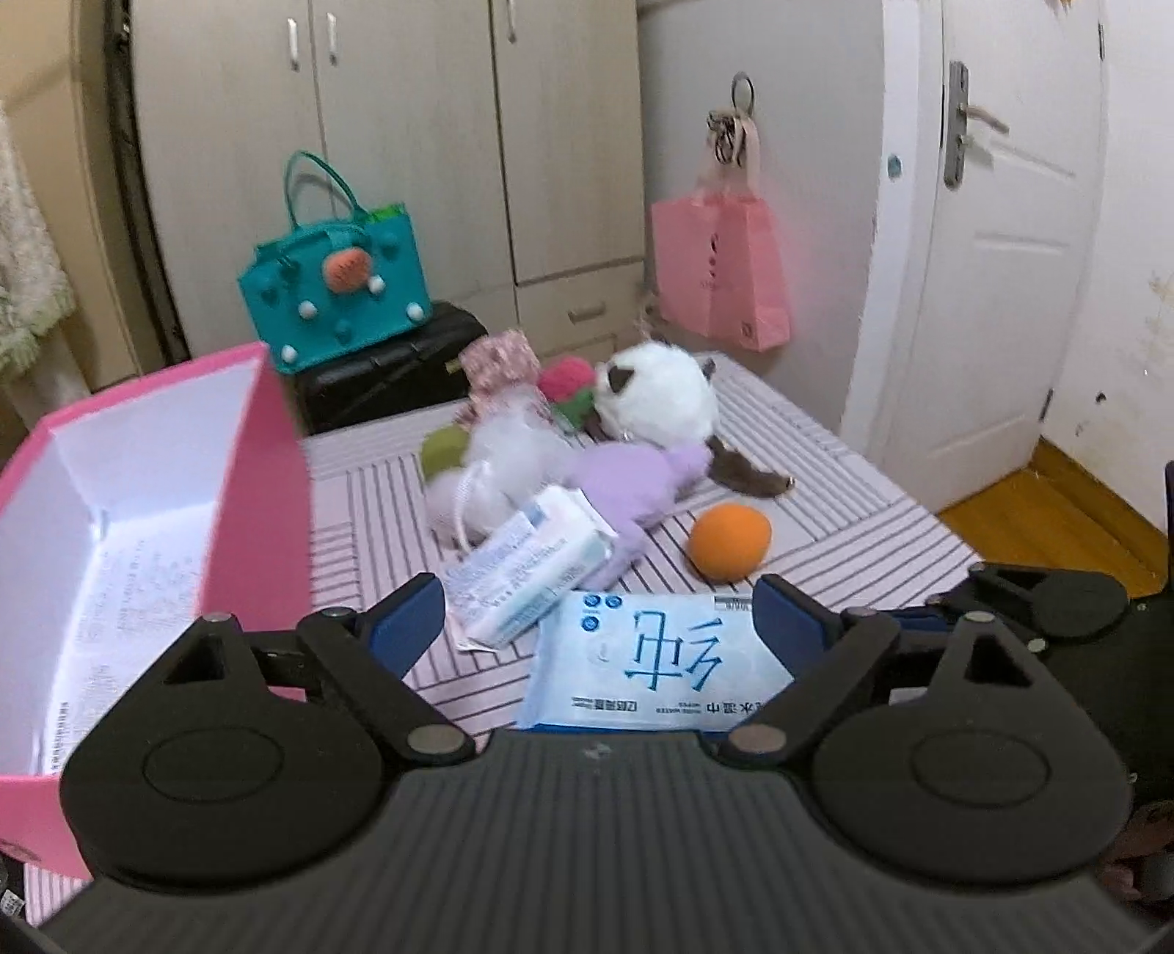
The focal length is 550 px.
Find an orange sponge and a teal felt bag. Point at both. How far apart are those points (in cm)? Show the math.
Orange sponge: pixel (731, 534), depth ≈ 26.0 cm
Teal felt bag: pixel (340, 286), depth ≈ 73.8 cm
Gap across the image ≈ 53.3 cm
Depth gap = 73.8 − 26.0 = 47.8 cm
Total distance = √(gap across the image² + depth gap²) = √(53.3² + 47.8²) = 71.6 cm
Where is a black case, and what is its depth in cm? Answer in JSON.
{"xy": [409, 372], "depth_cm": 86.4}
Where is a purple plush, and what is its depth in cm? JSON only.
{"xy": [633, 485], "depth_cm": 28.4}
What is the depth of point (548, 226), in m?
1.091
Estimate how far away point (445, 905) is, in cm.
3.1
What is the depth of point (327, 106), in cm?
74.0
